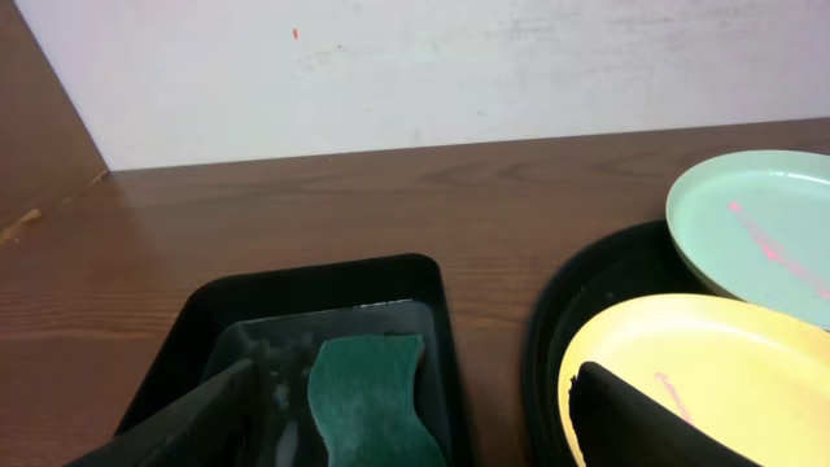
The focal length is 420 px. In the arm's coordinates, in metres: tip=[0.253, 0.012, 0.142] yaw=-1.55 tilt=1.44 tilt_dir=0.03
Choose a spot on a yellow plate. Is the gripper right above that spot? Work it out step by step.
Yellow plate: at (707, 370)
Where the gripper would land: below the image
Error right in the image ≈ 0.166 m
Error up in the image ≈ 0.108 m
Image right, in the arm's axes = (cos(yaw), sin(yaw)) = (cos(-1.55), sin(-1.55)) = (0.021, -1.000)
Image up, in the arm's axes = (-sin(yaw), cos(yaw)) = (1.000, 0.021)
Move = error right · image right + error up · image up = 0.166 · (0.021, -1.000) + 0.108 · (1.000, 0.021) = (0.111, -0.164) m
Target = tip + move = (0.253, 0.012) + (0.111, -0.164) = (0.364, -0.152) m
Distance to move = √(0.111² + (-0.164)²) = 0.198 m
Lined up (within 0.02 m)? 0.198 ≥ 0.02, so no
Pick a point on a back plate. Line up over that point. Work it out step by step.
Back plate: at (765, 234)
Where the gripper would land: below the image
Error right in the image ≈ 0.265 m
Error up in the image ≈ 0.215 m
Image right, in the arm's axes = (cos(yaw), sin(yaw)) = (cos(-1.55), sin(-1.55)) = (0.021, -1.000)
Image up, in the arm's axes = (-sin(yaw), cos(yaw)) = (1.000, 0.021)
Move = error right · image right + error up · image up = 0.265 · (0.021, -1.000) + 0.215 · (1.000, 0.021) = (0.221, -0.260) m
Target = tip + move = (0.253, 0.012) + (0.221, -0.260) = (0.474, -0.248) m
Distance to move = √(0.221² + (-0.260)²) = 0.341 m
Lined up already (within 0.02 m)? 0.341 ≥ 0.02, so no
